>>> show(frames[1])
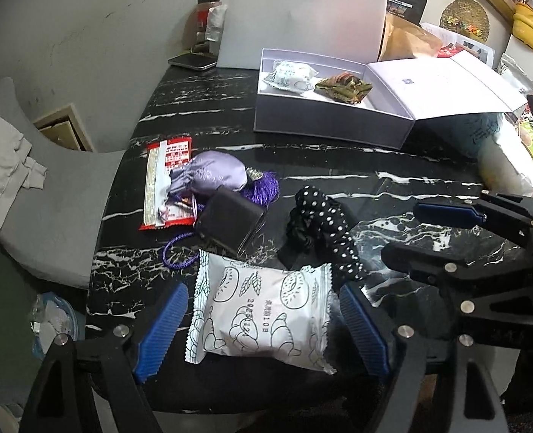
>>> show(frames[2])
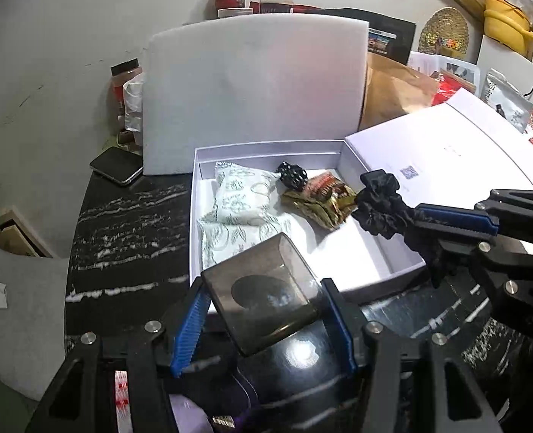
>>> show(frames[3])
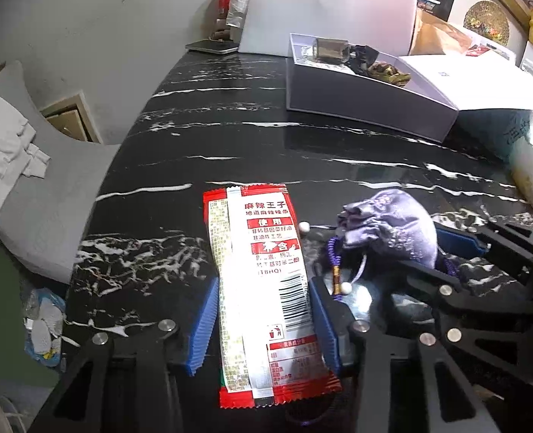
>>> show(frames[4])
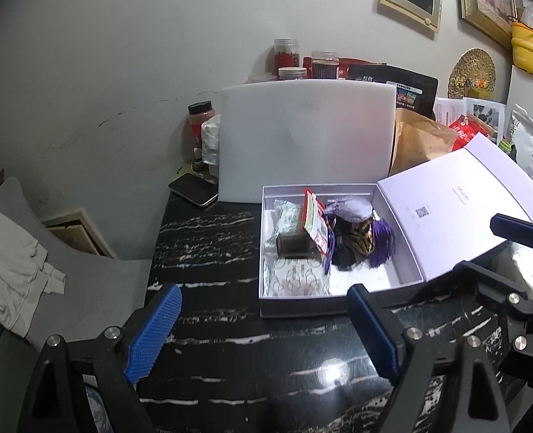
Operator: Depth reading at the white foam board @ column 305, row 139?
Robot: 416 millimeters
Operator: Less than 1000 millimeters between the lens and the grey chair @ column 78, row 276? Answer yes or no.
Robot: yes
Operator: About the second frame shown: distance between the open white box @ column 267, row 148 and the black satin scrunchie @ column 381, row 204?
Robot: 230 millimeters
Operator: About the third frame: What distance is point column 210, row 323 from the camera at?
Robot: 95 millimeters
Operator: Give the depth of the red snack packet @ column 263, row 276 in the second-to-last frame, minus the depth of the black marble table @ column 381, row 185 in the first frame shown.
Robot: -145 millimeters
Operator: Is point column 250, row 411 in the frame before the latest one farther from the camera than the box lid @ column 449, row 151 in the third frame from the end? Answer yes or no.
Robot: no
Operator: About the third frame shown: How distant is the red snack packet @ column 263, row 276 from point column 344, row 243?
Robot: 49 millimeters
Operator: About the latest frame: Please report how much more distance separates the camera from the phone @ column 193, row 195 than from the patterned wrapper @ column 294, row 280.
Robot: 211 millimeters
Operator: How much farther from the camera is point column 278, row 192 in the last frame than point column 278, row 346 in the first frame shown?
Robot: 306 millimeters
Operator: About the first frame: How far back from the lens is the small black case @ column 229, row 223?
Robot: 183 millimeters
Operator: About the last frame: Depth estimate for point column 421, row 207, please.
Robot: 324 millimeters
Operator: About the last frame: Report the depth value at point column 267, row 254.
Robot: 342 millimeters
